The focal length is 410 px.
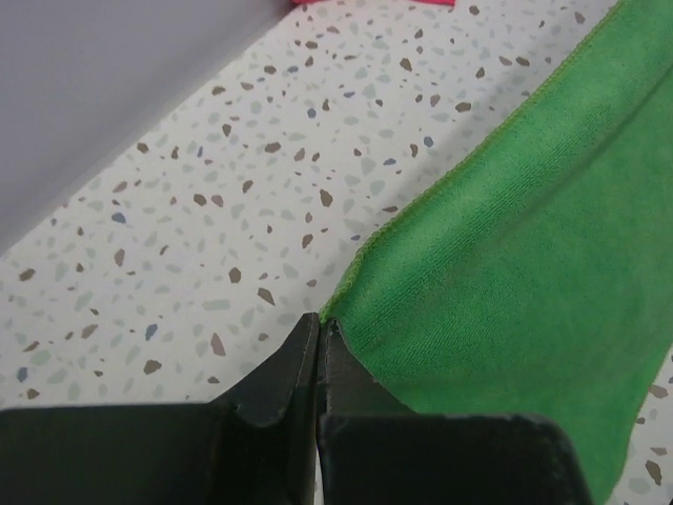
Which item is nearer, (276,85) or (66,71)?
(66,71)

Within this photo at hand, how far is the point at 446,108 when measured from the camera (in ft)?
1.74

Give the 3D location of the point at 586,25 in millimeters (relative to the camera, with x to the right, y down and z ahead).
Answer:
(338, -320, 563)

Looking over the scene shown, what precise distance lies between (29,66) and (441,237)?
0.49m

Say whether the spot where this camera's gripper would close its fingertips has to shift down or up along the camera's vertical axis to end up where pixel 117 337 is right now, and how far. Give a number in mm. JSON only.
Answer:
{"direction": "down", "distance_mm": 66}

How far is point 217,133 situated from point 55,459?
1.831ft

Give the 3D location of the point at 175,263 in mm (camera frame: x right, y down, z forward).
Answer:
(-197, 9, 478)

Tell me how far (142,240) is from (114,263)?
0.137ft

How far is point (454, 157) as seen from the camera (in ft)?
1.65

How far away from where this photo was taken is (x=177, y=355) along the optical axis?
44.1cm

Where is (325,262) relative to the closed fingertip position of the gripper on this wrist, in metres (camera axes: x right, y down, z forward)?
(-0.012, -0.017, 0.319)

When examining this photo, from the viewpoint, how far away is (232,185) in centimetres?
51.0

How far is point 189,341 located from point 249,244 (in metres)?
0.13

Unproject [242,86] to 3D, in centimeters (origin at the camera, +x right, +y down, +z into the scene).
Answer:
(-14.0, -23.4, 56.4)

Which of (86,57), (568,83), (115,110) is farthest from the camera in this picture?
(115,110)

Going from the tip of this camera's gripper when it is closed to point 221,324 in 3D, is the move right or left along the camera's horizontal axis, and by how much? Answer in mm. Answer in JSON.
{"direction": "left", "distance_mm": 126}

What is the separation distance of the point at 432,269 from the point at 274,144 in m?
0.41

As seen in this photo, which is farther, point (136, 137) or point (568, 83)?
point (136, 137)

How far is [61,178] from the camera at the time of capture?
522mm

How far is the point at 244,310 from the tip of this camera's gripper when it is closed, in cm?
32.4

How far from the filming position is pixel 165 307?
18.14 inches

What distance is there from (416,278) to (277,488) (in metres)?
0.11

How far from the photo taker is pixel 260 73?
0.57 m

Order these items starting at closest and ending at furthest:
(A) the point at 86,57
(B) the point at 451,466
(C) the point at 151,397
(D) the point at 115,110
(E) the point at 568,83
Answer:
(B) the point at 451,466
(E) the point at 568,83
(C) the point at 151,397
(A) the point at 86,57
(D) the point at 115,110

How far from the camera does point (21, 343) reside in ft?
1.50

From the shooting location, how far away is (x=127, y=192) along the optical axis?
1.694ft

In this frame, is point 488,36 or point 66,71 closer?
point 66,71
